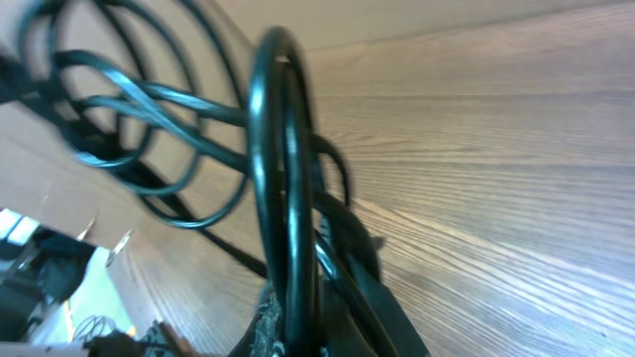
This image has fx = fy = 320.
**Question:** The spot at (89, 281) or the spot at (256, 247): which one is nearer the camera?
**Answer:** The spot at (256, 247).

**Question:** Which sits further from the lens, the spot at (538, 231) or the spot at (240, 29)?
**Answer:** The spot at (240, 29).

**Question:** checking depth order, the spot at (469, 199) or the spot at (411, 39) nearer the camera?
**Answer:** The spot at (469, 199).

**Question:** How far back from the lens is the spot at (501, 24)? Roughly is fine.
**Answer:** 54 centimeters.

